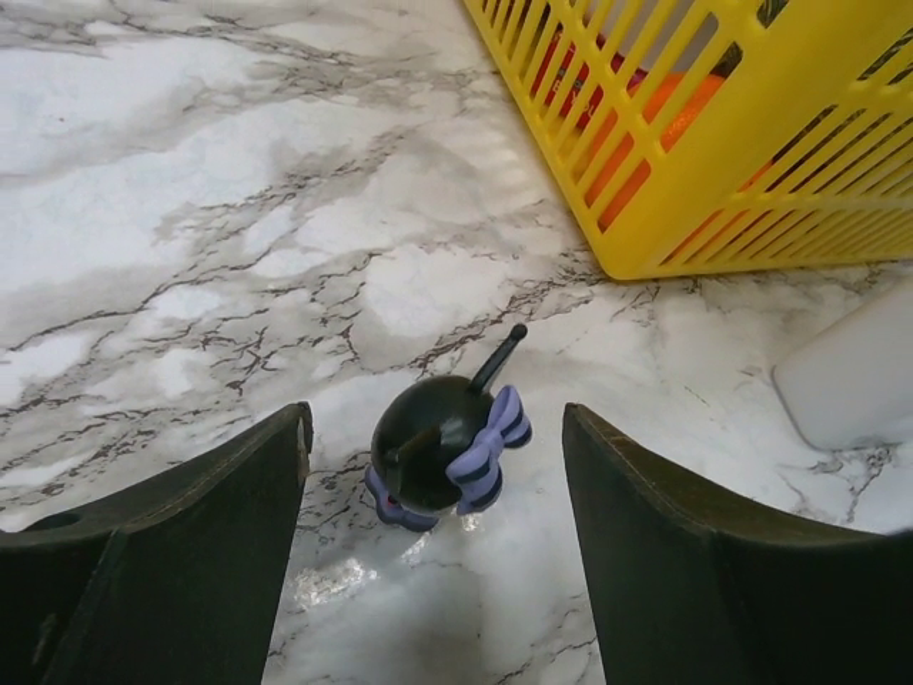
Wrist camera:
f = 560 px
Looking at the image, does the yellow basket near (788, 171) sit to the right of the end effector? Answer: yes
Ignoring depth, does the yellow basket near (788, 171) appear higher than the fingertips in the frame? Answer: Yes.
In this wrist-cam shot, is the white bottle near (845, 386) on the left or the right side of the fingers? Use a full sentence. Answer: To line up with the white bottle near (845, 386), the gripper must shift right.
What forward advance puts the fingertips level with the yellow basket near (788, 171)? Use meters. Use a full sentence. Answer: Along the tool axis, the yellow basket near (788, 171) sits beyond the tool tip by 0.098 m.
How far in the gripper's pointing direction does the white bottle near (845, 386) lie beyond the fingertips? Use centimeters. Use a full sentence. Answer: Depth-wise, along the approach, the white bottle near (845, 386) lies in front of the fingers by 5.4 cm.
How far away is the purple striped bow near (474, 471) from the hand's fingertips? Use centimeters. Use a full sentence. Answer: The gap from the gripper tips to the purple striped bow near (474, 471) is around 2.6 cm.
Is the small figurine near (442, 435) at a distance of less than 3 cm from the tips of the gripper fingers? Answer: yes
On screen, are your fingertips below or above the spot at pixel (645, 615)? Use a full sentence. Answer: The fingertips appear above the spot at pixel (645, 615) in the picture.
